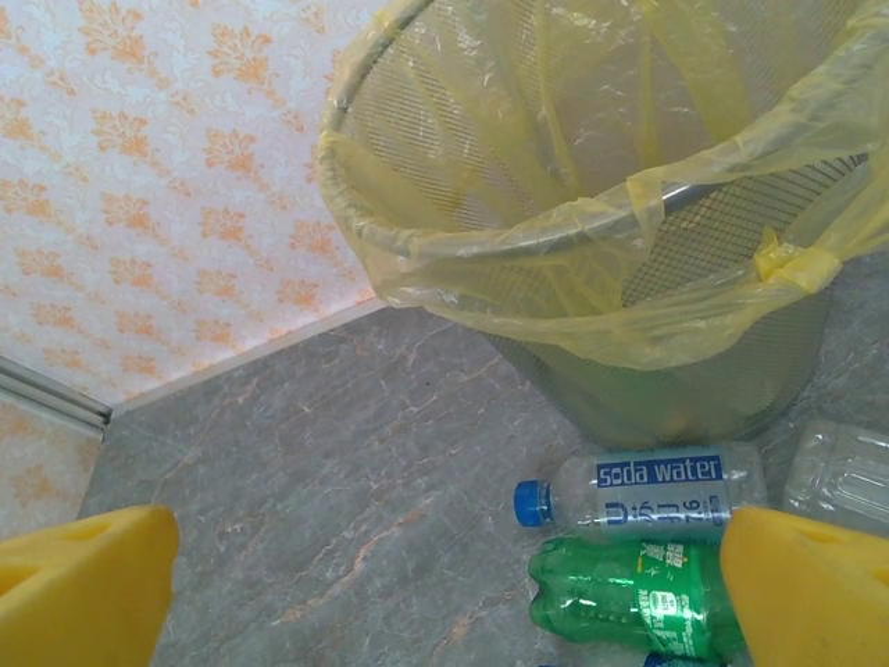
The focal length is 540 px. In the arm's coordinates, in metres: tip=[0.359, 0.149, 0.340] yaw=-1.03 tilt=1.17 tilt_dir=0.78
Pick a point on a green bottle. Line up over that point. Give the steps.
Green bottle: at (632, 599)
Spot straight below the gripper: below the image
Offset right in the image ~ -0.027 m
Offset up in the image ~ 0.035 m
Image right, in the arm's axes = (cos(yaw), sin(yaw)) = (cos(-1.03), sin(-1.03)) = (0.515, -0.857)
Image up, in the arm's axes = (-sin(yaw), cos(yaw)) = (0.857, 0.515)
Move = offset right * image right + offset up * image up = -0.027 * (0.515, -0.857) + 0.035 * (0.857, 0.515) = (0.016, 0.041) m
Goal = tip + move = (0.359, 0.149) + (0.016, 0.041) = (0.375, 0.190) m
Distance to move = sqrt(0.016**2 + 0.041**2) = 0.044 m
Lined up before the move (within 0.02 m)? 0.044 >= 0.02, so no
